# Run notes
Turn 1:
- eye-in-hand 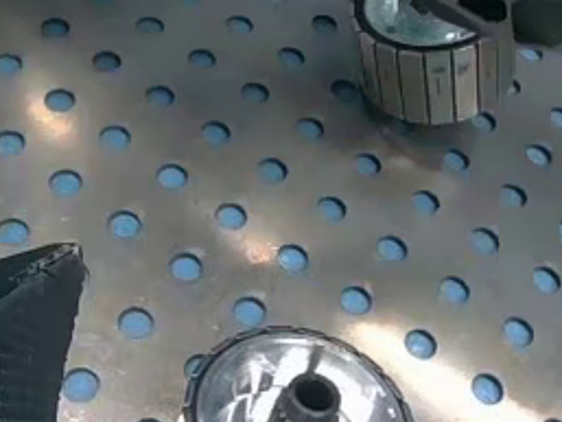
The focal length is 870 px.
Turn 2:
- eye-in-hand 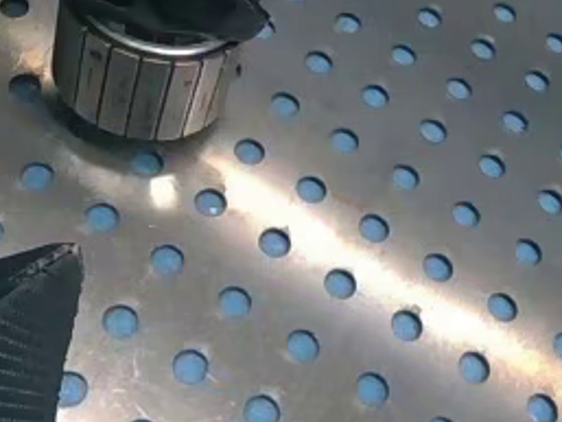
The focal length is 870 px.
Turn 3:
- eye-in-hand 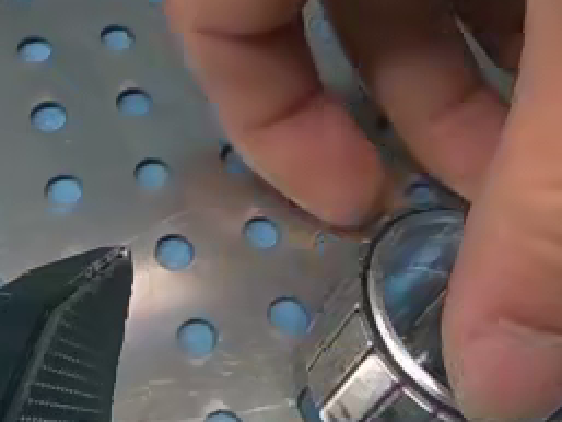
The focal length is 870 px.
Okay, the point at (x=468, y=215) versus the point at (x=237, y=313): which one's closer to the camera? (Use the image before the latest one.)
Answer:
Pretty sure it's the point at (x=237, y=313).
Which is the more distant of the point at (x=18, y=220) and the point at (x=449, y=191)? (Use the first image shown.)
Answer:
It would be the point at (x=449, y=191).
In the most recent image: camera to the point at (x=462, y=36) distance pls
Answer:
The depth is 15.6 centimetres.
